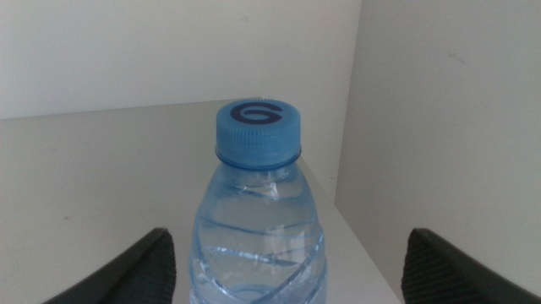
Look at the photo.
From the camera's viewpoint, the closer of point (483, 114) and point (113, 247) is point (113, 247).
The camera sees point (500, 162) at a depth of 358 mm.
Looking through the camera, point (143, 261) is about 93 mm away.
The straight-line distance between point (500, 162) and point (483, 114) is 48 mm.
